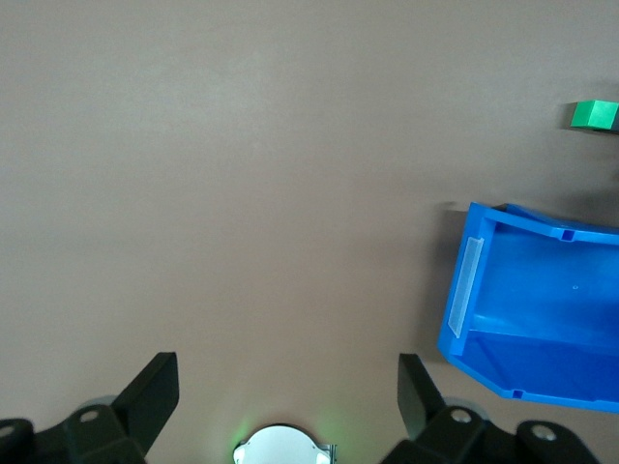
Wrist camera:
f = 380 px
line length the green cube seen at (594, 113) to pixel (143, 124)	65 centimetres.
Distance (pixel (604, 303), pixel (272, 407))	60 centimetres.
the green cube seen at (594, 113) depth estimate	50 centimetres.
